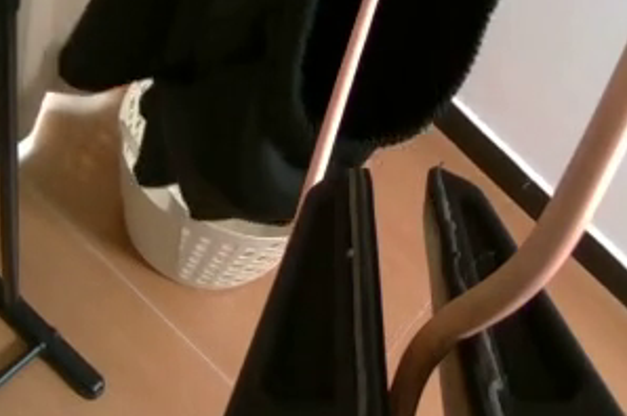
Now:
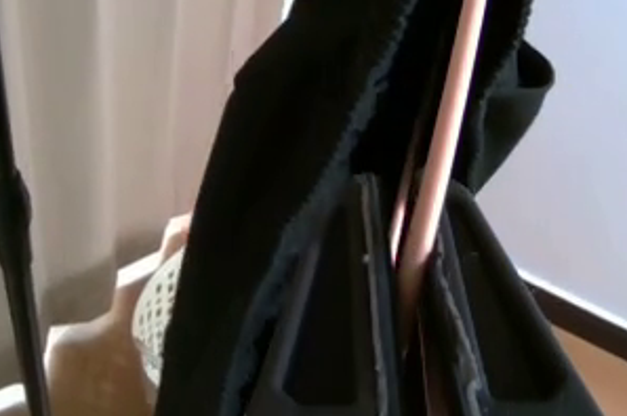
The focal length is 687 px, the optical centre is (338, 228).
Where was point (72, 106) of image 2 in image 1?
out of view
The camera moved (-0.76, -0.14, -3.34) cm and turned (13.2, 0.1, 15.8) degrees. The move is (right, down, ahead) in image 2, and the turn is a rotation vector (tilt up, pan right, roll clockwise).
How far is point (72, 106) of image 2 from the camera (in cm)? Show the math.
In image 1: out of view, so can't triangulate
Depth by eye ~ 97.1 cm
